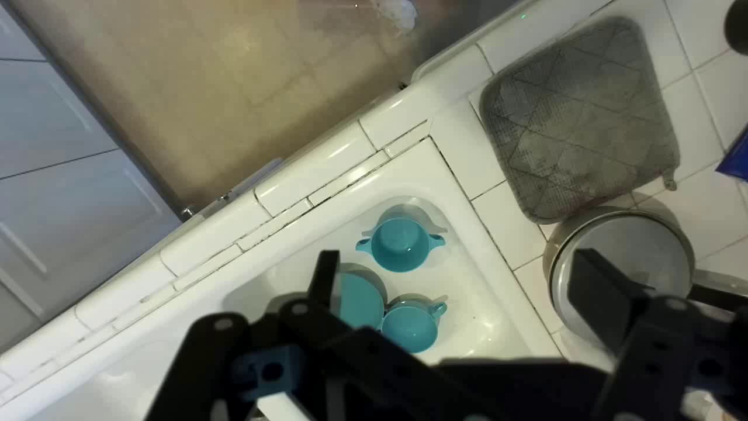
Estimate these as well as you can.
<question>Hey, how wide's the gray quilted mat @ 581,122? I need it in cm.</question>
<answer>19.3cm</answer>
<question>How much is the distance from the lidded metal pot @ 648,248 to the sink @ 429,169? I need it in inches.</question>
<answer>10.1in</answer>
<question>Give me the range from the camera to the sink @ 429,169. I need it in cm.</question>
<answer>52.0cm</answer>
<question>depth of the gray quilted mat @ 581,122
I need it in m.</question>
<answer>0.489m</answer>
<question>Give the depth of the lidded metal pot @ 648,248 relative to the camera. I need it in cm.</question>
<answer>47.3cm</answer>
